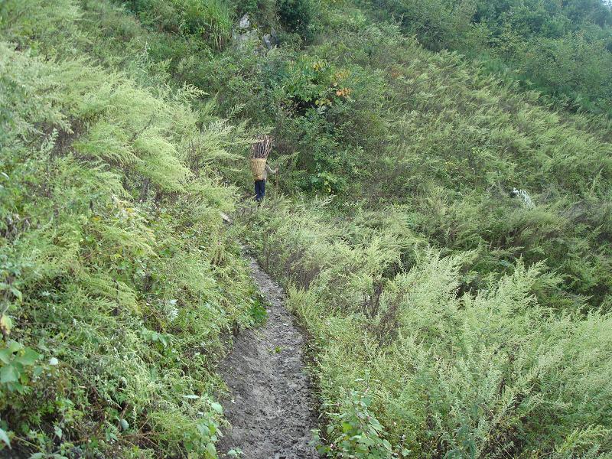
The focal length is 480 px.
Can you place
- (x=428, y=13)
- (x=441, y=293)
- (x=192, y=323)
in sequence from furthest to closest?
(x=428, y=13) > (x=441, y=293) > (x=192, y=323)

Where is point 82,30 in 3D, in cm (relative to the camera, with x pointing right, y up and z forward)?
(-511, 453, 1101)

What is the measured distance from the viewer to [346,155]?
13844 mm

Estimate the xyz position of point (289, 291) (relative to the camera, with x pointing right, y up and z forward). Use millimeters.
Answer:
(-250, -936, 7324)

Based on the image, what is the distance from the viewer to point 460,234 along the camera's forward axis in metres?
12.2

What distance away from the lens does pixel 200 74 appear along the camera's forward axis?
43.6 feet

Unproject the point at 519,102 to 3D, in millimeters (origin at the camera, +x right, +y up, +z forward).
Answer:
(8652, 5142, 19578)

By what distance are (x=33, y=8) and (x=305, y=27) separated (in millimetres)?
12743

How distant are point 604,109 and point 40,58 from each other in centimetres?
2286

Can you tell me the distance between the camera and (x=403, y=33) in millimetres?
21047

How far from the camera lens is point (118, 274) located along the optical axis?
4016 millimetres

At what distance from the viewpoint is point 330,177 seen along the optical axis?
13.0m

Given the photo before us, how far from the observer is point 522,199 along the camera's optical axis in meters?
14.4

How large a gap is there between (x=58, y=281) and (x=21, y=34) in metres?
4.77

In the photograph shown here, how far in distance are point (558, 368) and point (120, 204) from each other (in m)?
4.54

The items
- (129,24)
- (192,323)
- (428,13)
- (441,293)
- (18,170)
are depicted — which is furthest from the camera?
(428,13)

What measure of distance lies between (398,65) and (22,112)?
54.0ft

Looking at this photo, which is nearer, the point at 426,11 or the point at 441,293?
the point at 441,293

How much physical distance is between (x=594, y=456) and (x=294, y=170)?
10068 millimetres

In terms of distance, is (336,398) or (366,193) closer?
(336,398)

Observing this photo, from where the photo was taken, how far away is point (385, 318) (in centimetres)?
645

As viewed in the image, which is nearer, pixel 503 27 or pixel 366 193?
pixel 366 193

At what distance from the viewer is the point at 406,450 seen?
3965 millimetres
